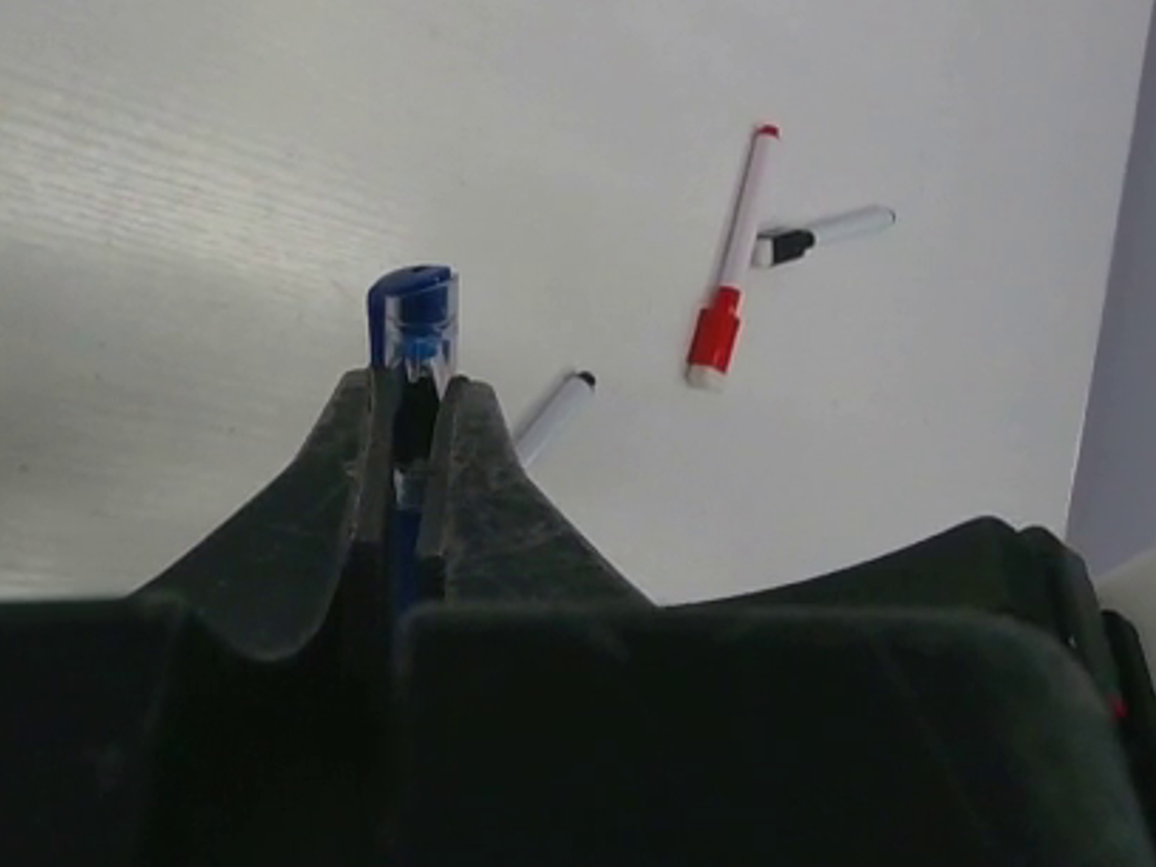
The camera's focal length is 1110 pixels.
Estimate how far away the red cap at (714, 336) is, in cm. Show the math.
Physical span ≈ 3.6 cm
Opposite edges: (705, 376), (727, 288)
Span in pixels = √((727 − 705)² + (376 − 288)²) = 91 px
Depth = focal length × physical span / span in pixels = 1110 × 3.6 / 91 = 43.9 cm
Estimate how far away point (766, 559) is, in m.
0.485
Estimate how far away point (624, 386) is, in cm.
41.7
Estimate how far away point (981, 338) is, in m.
0.602
